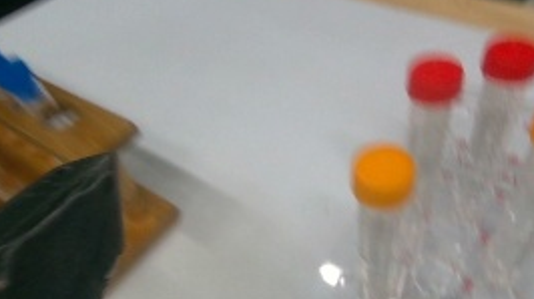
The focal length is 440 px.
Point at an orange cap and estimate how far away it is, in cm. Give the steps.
Position in the image: (382, 167)
Opposite edges: (383, 145), (383, 207)
Span in the image = 207 − 145 = 62 px
Physical span ≈ 2.1 cm
Depth = focal length × physical span ÷ span in the image = 440 × 2.1 ÷ 62 = 14.9 cm
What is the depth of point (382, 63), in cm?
38.2
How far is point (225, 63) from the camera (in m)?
0.41
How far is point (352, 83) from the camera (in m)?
0.36
